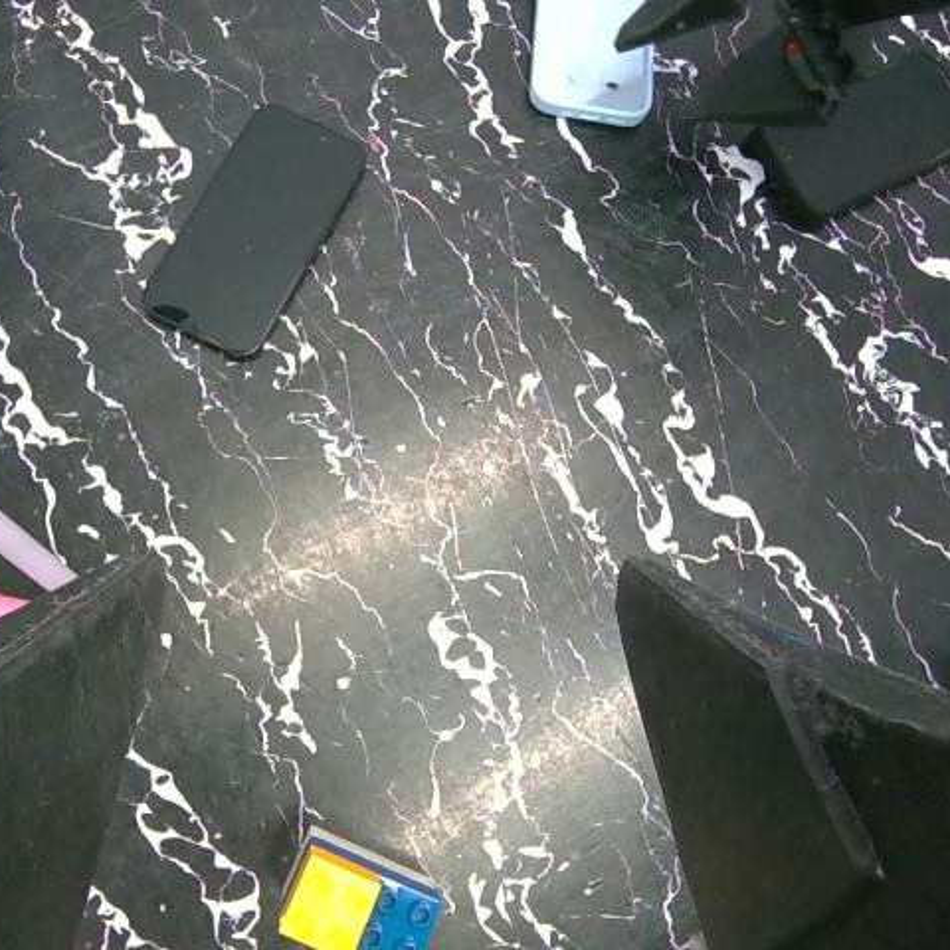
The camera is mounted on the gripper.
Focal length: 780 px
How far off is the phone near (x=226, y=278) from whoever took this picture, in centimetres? 42.4cm
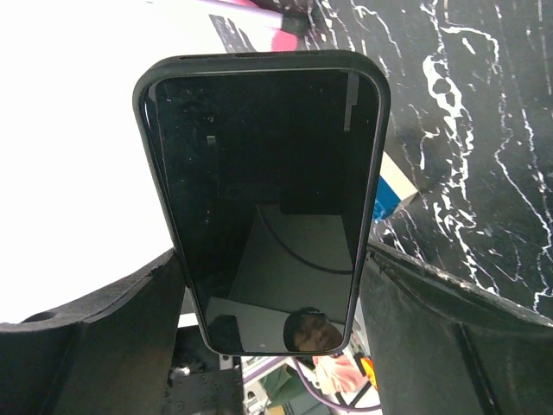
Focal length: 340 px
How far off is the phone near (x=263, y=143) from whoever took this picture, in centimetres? 10.9cm
